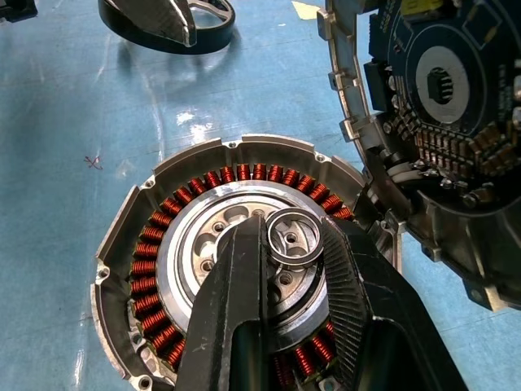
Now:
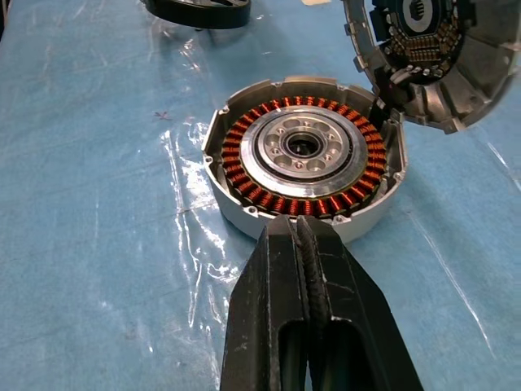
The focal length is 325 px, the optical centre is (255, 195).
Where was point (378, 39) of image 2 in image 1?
[374, 107]
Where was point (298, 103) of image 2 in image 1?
[256, 177]
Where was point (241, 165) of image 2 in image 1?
[156, 280]
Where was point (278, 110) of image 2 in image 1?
[223, 187]
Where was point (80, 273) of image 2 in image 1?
out of view
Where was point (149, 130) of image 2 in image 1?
[70, 183]
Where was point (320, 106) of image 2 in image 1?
[286, 183]
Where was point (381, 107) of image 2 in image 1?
[373, 200]
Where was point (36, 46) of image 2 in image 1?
out of view
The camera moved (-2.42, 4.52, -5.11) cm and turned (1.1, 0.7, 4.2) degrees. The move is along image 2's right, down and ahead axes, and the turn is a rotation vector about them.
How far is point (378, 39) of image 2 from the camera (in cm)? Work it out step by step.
Match in image 1: (374, 107)
Lens distortion: small
Without the rotation = (374, 107) rotated by (-1.1, -0.7, -4.2) degrees = (362, 106)
Disparity in y = 106 − 39 = 67 px
Pixels from centre = 106 − 195 = -89 px
Depth = (focal length × move down − pixels from centre × move ahead) ÷ disparity = (325 × 4.52 − (-89) × (-5.11)) ÷ 67 = (1469 − 454.79) ÷ 67 = 1014.21 ÷ 67 = 15.1 cm
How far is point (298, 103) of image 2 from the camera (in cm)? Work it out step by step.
Match in image 1: (256, 177)
Lens distortion: small
Without the rotation = (256, 177) rotated by (-1.1, -0.7, -4.2) degrees = (251, 183)
Disparity in y = 183 − 103 = 80 px
Pixels from centre = 183 − 195 = -12 px
Depth = (focal length × move down − pixels from centre × move ahead) ÷ disparity = (325 × 4.52 − (-12) × (-5.11)) ÷ 80 = (1469 − 61.32) ÷ 80 = 1407.68 ÷ 80 = 17.6 cm
